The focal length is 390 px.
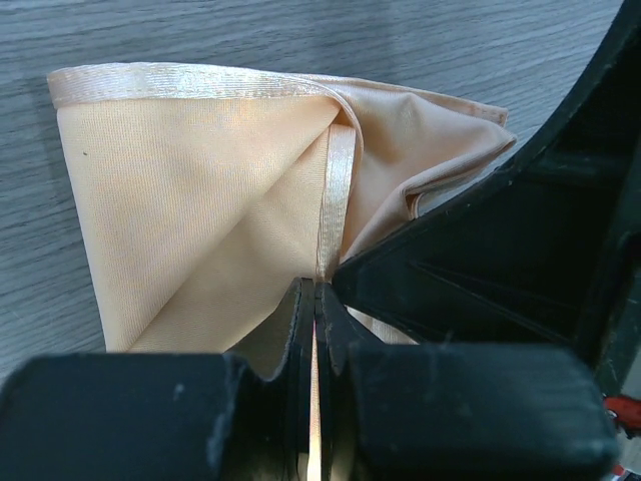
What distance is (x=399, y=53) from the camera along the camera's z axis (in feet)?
0.541

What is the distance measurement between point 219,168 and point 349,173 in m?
0.047

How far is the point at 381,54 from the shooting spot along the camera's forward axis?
161mm

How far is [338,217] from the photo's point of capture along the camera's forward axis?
0.147 metres

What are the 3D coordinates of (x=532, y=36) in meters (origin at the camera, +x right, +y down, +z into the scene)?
(0.110, -0.107, 0.203)

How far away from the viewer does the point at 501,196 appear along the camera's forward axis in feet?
0.304

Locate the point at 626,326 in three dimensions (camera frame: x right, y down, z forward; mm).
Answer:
(58, 16, 74)

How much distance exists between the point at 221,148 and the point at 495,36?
0.152m

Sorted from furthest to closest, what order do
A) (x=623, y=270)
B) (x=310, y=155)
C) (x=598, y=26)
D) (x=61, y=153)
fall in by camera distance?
(x=598, y=26) > (x=310, y=155) > (x=61, y=153) > (x=623, y=270)

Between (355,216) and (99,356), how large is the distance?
0.122 meters

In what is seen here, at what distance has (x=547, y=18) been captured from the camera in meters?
0.207

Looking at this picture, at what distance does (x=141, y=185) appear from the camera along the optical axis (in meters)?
0.117

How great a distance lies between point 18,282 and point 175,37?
0.088m

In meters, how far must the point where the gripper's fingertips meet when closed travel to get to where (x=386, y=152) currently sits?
0.059

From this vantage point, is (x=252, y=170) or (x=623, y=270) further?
(x=252, y=170)

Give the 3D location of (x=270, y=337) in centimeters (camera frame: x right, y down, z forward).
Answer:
(-1.2, 2.2, 9.1)

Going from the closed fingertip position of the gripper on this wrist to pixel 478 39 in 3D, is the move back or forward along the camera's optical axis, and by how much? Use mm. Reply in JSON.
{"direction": "forward", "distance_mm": 36}

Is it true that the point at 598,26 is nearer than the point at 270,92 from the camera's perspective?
No

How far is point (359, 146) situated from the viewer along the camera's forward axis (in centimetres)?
14.6

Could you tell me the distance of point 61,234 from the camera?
0.116 m

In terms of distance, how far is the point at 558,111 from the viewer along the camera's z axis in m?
0.076

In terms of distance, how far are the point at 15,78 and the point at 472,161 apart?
143mm

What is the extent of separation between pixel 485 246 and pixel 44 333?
0.130 meters

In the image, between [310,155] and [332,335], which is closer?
[332,335]

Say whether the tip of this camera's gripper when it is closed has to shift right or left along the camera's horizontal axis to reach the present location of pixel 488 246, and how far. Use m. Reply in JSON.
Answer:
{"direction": "right", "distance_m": 0.046}

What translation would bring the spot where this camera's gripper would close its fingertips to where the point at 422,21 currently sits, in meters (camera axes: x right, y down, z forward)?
(0.047, -0.114, 0.019)

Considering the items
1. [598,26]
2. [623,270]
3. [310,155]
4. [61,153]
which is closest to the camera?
[623,270]
